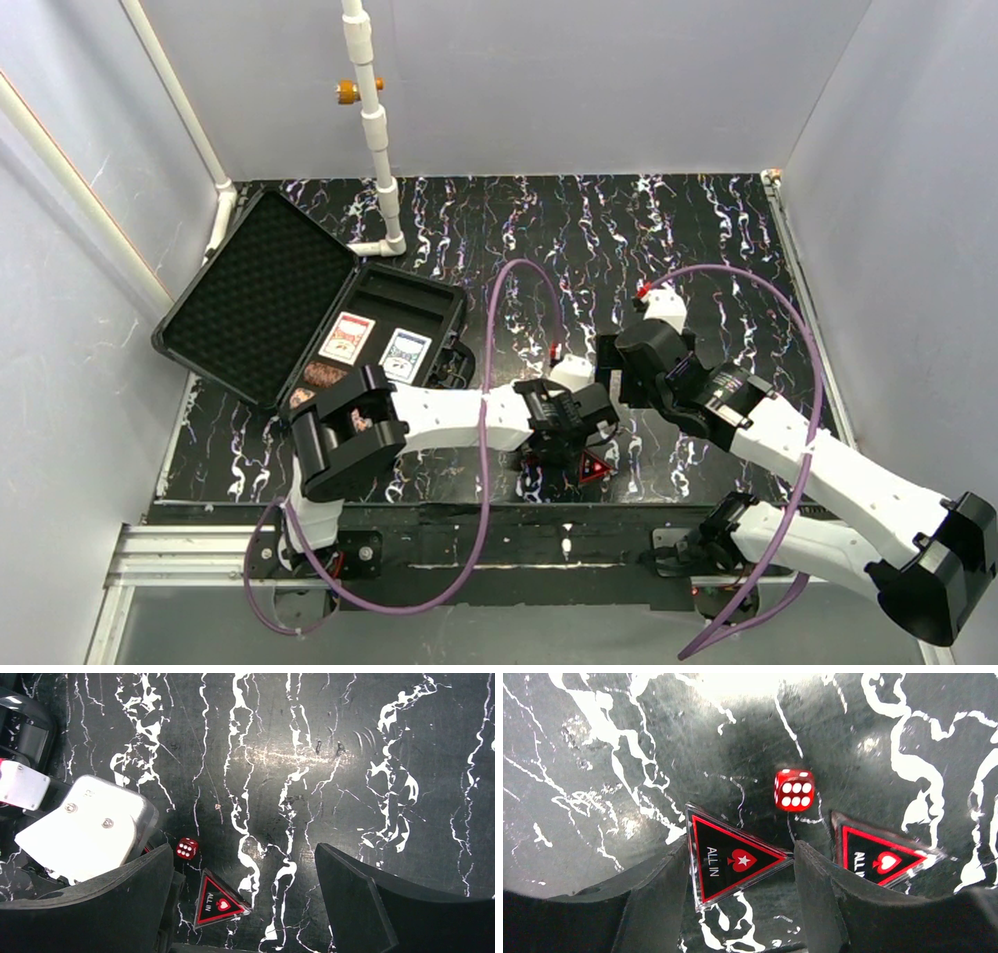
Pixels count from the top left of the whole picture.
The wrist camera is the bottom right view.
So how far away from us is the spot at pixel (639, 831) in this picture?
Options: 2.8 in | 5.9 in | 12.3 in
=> 5.9 in
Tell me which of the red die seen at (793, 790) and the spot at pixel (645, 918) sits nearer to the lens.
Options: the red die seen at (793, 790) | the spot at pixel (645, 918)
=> the spot at pixel (645, 918)
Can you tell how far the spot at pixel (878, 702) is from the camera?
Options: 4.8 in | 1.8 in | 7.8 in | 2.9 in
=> 4.8 in
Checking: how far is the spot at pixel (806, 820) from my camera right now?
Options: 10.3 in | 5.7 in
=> 5.7 in
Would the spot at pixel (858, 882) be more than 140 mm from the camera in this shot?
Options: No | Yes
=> No
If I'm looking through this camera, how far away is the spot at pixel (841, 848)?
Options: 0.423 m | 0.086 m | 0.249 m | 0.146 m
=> 0.146 m
